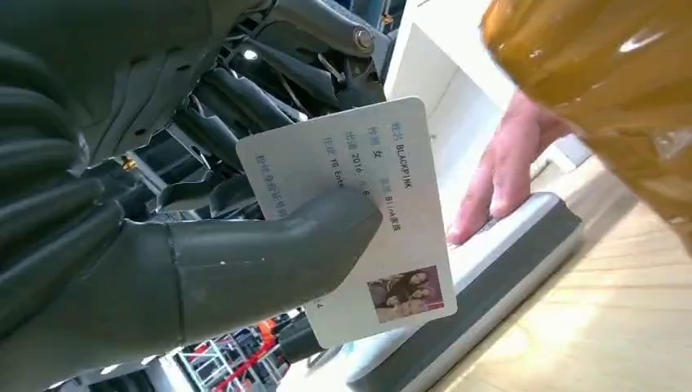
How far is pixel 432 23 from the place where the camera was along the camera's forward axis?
0.36 metres

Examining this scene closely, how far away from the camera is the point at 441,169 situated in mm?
856

